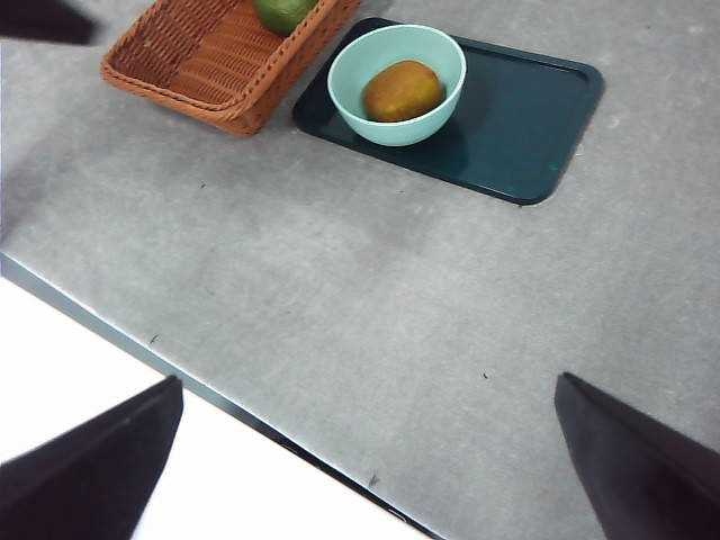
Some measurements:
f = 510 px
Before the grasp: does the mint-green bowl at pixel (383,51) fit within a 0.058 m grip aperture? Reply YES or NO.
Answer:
NO
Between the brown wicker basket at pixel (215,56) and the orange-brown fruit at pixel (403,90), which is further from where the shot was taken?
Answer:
The brown wicker basket
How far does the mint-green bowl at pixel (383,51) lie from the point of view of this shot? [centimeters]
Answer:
About 48.2 cm
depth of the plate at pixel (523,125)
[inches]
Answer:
About 18.2 in
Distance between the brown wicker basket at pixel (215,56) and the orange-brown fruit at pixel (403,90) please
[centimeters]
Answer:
About 25.0 cm
